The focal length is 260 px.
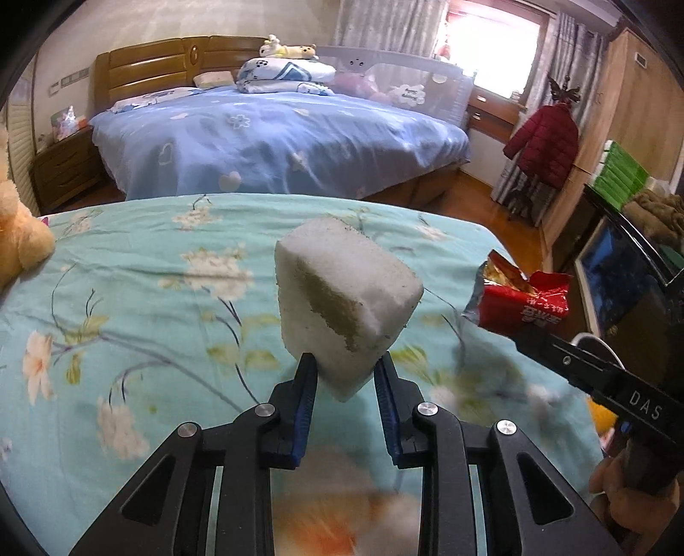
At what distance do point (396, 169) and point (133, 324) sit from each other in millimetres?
799

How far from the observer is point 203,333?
15.7cm

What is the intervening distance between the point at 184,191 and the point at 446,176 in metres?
1.473

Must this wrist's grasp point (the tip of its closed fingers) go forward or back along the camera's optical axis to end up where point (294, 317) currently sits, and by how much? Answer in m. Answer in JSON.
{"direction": "back", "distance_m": 0.024}

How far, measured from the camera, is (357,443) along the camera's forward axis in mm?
129

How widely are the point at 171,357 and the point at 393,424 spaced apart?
0.141 metres

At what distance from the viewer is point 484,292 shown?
14.0cm

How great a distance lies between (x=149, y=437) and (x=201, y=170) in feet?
1.089

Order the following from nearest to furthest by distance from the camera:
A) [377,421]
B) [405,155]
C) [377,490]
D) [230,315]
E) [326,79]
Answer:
1. [377,490]
2. [377,421]
3. [230,315]
4. [405,155]
5. [326,79]

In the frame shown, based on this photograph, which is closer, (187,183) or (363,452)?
(363,452)

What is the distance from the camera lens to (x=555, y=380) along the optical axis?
17.4 centimetres

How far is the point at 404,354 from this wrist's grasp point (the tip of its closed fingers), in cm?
6.1

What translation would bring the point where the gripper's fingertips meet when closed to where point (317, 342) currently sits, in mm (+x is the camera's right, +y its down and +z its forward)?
(-11, -16, -27)

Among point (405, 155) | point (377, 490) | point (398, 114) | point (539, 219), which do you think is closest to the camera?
point (377, 490)

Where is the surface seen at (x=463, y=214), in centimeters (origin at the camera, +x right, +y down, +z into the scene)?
(78.1, -52.4, 156.8)

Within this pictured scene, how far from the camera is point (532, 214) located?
73.62 inches

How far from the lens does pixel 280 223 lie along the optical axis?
25.1cm

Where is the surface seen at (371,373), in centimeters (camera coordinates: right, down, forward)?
(1.1, 3.3, 10.6)

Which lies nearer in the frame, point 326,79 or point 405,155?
point 405,155

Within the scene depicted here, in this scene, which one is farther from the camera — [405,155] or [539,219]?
[539,219]

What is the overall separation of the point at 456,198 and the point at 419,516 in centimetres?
200.5

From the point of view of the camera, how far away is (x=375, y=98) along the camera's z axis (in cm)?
161.1

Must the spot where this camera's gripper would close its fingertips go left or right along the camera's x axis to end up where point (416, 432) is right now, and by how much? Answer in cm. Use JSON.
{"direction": "right", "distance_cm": 2.2}

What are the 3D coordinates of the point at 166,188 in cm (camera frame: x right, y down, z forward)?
(-25.2, -14.9, 28.8)

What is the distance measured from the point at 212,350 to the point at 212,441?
95 millimetres

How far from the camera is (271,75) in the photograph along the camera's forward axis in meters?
1.119

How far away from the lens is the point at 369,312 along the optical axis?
2.96 inches
